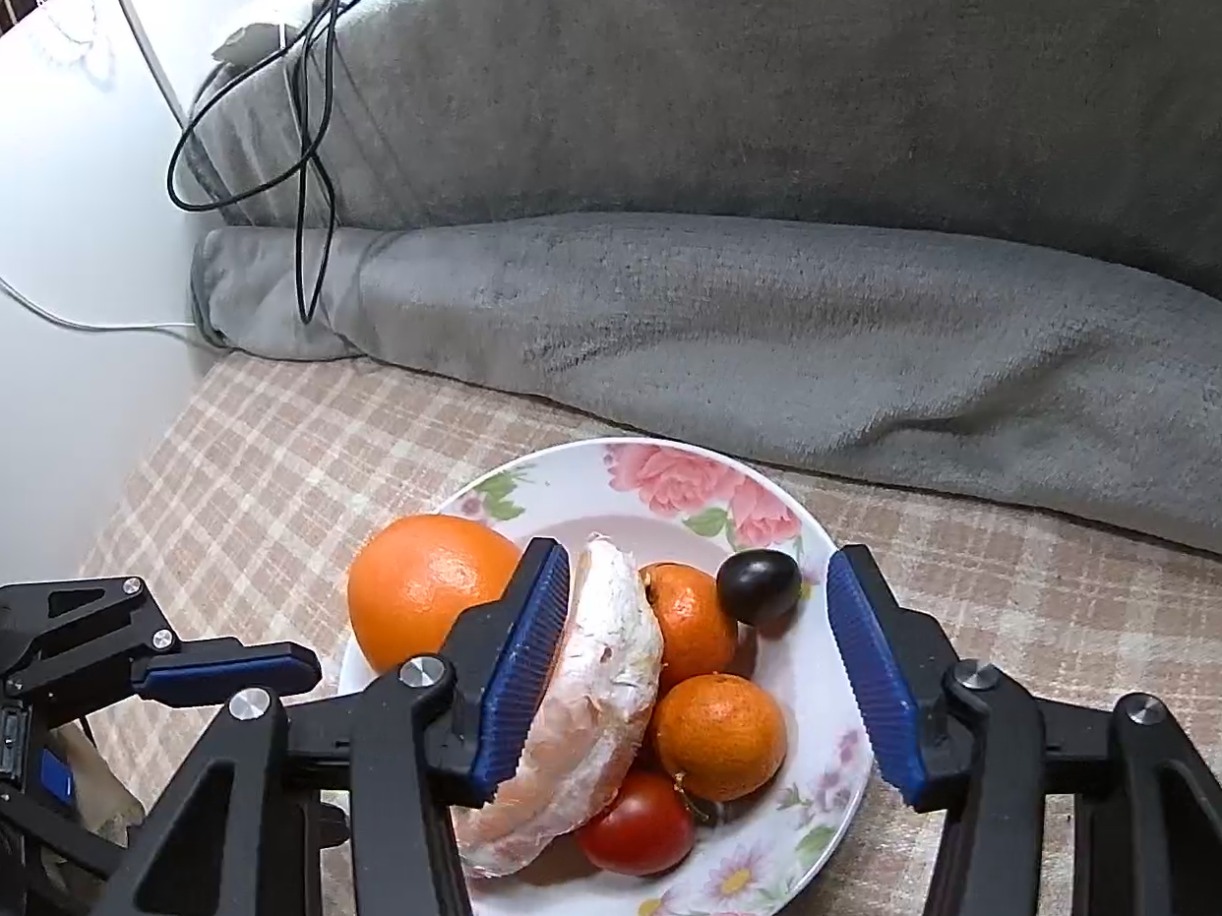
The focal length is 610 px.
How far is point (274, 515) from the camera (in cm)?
28.4
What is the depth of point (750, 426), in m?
0.23
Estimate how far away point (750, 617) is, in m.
0.17
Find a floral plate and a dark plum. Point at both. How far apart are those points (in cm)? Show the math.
Floral plate: at (688, 469), depth ≈ 20.7 cm
Dark plum: at (760, 586), depth ≈ 16.3 cm
Difference across the image ≈ 3.5 cm
Depth difference = 20.7 − 16.3 = 4.4 cm
Total distance = √(difference across the image² + depth difference²) = √(3.5² + 4.4²) = 5.6 cm
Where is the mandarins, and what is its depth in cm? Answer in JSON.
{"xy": [716, 735], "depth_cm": 13.4}
